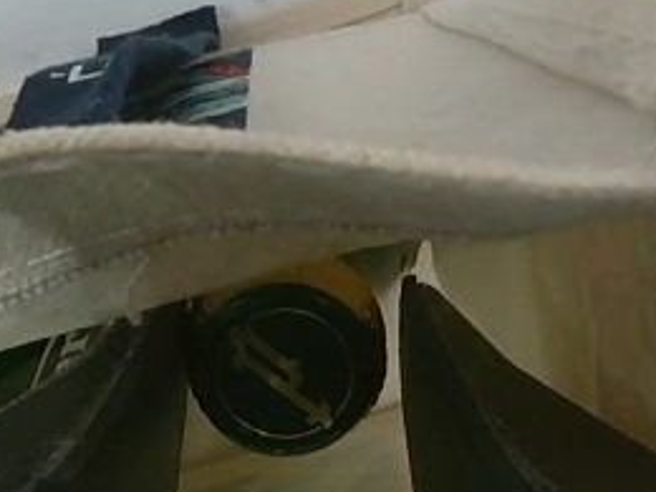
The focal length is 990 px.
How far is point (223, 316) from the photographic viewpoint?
0.432ft

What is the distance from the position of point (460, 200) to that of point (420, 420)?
0.06 m

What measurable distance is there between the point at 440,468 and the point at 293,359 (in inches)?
1.19

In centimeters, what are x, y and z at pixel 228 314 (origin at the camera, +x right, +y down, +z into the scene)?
(-1.3, 0.9, 13.1)

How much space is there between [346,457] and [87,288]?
23.5 cm

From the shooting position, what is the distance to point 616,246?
0.09m

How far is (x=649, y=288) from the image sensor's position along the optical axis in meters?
0.09

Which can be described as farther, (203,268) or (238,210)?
(203,268)

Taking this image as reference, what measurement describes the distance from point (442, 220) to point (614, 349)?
3.5cm

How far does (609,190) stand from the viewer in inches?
2.59

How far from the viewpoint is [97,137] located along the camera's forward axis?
0.07 meters

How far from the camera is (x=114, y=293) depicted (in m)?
0.10

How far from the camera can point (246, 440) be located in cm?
13.7

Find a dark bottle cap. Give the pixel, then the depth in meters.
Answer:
[291, 359], 0.134 meters

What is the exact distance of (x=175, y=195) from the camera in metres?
0.08

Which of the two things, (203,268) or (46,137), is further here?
(203,268)

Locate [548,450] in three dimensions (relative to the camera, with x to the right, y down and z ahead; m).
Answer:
(0.019, 0.017, 0.086)
